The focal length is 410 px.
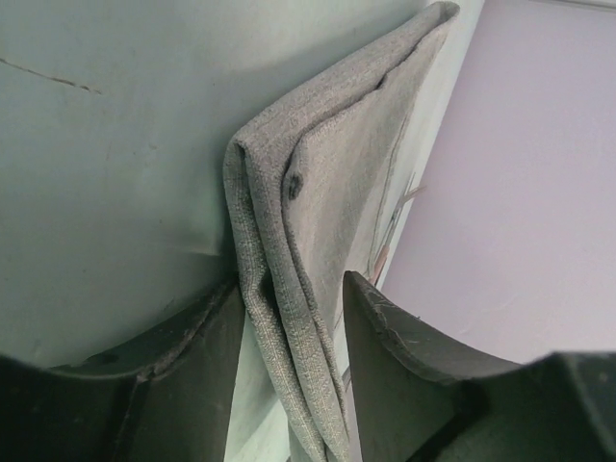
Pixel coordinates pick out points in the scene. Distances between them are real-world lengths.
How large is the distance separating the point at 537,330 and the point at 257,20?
778 millimetres

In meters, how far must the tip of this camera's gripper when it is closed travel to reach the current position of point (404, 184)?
0.405

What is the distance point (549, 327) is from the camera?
72.1 centimetres

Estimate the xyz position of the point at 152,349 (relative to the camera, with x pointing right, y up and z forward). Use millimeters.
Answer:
(-29, -22, 77)

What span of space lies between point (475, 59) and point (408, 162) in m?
0.365

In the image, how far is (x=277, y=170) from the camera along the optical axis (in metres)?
0.120

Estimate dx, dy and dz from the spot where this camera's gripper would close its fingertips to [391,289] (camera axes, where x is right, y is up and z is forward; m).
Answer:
(0.166, -0.093, 0.652)

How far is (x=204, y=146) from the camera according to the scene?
0.340 ft

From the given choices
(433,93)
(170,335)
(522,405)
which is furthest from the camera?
(433,93)

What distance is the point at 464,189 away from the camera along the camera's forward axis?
2.454 ft

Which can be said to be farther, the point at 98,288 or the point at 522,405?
the point at 98,288

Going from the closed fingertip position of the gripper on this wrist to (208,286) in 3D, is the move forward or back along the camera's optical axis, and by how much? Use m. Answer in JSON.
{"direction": "back", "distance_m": 0.018}

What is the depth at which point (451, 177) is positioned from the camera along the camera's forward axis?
753mm

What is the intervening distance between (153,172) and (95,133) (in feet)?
0.060

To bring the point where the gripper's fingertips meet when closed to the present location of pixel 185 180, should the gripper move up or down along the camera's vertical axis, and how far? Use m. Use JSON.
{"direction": "up", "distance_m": 0.031}

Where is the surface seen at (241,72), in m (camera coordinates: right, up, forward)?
(-0.018, 0.041, 0.107)

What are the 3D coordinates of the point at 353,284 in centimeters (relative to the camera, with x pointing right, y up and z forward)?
(1.4, -1.6, 12.7)

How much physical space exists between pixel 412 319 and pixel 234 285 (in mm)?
56

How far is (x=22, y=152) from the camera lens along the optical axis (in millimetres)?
61

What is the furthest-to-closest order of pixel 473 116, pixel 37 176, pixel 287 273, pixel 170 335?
pixel 473 116, pixel 287 273, pixel 170 335, pixel 37 176

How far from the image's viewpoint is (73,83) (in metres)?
0.065

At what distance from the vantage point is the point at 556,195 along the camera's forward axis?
70.3 centimetres

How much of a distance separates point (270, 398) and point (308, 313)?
14.7cm

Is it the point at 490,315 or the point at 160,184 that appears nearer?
the point at 160,184

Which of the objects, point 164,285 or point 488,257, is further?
point 488,257

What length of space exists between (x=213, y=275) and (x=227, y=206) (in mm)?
24

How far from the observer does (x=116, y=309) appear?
0.308 feet
